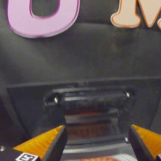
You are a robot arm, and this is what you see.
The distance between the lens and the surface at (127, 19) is 14.1 inches.
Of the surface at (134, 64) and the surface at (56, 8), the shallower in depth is the surface at (56, 8).
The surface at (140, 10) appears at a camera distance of 13.4 inches.
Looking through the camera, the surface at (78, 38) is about 15.9 inches away.
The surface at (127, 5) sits 13.0 inches from the camera.
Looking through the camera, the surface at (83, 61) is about 17.6 inches away.
